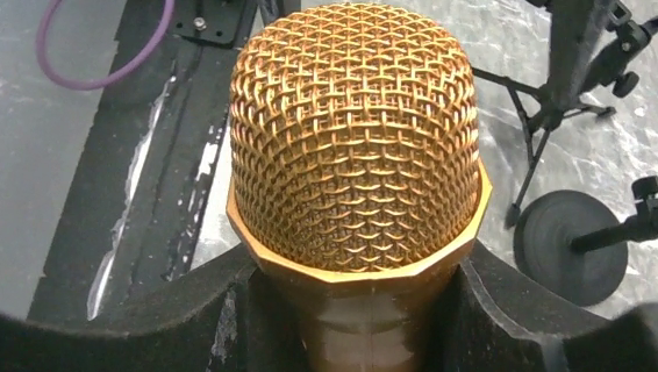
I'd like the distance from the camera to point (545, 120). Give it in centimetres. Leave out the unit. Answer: 46
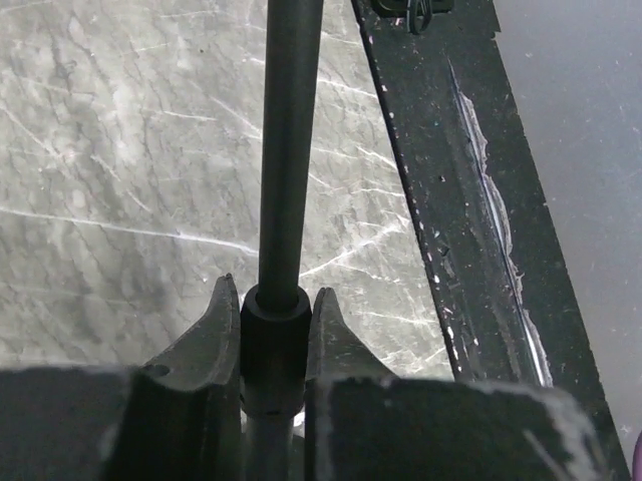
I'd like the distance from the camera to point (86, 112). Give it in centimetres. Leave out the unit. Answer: 25
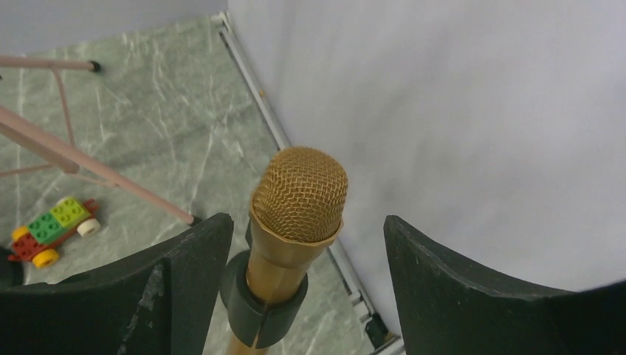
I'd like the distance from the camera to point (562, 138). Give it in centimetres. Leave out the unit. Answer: 18
